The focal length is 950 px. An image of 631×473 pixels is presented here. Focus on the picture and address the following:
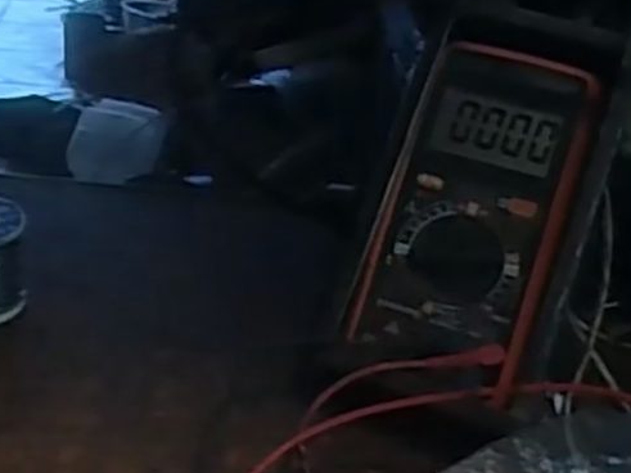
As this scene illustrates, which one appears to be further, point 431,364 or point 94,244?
point 94,244

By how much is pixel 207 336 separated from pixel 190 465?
0.302 ft

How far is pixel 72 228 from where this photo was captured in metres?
0.569

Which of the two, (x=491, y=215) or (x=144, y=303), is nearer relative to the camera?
(x=491, y=215)

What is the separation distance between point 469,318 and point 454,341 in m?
0.013

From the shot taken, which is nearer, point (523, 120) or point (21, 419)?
point (21, 419)

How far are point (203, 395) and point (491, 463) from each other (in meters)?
0.143

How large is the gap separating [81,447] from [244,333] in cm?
11.2

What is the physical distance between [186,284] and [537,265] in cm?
19.5

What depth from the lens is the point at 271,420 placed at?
1.467 feet

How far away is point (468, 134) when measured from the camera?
1.572 feet

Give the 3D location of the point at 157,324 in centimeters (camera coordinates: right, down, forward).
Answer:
(-8.4, 4.7, 50.2)

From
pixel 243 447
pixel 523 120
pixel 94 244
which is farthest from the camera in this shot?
pixel 94 244

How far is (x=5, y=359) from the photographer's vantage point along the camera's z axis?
1.531 feet

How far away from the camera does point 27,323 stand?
0.492 meters

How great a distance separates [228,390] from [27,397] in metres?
0.095

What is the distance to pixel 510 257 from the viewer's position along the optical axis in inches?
18.21

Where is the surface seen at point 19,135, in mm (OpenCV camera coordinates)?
(-708, -242, 2264)

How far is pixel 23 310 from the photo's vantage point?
0.497 metres

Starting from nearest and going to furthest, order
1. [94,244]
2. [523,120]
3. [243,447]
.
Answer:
[243,447], [523,120], [94,244]

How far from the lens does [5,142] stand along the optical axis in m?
2.272

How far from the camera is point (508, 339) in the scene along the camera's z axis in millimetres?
450

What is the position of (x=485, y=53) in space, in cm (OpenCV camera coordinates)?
(8.8, -9.5, 48.9)
